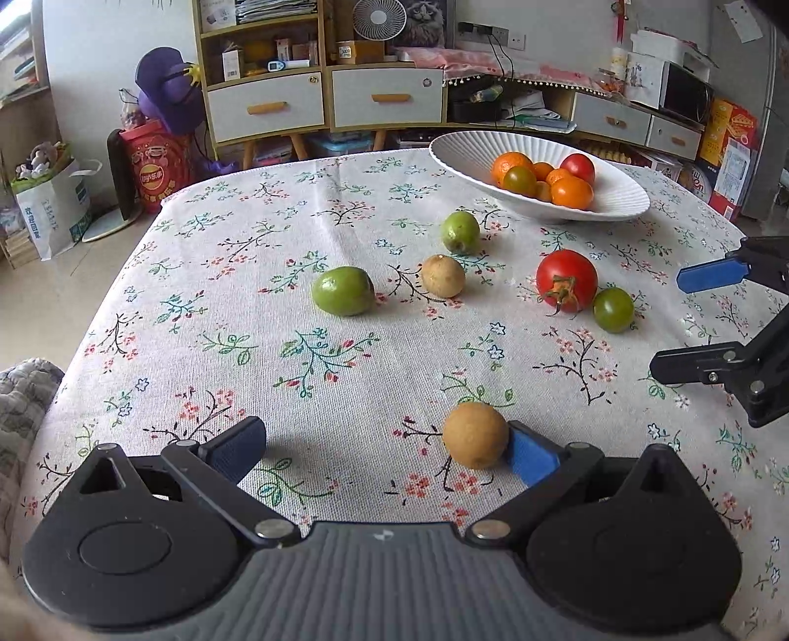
A gripper closing on the tan fruit needs an opening of about 1 inch.
The white ribbed bowl and the red tomato @ [566, 279] differ in depth, and the closer of them is the red tomato.
The range from the camera to the small green tomato @ [613, 308] is 7 inches.
From the viewpoint of this photo, the tan fruit is 8 inches away.
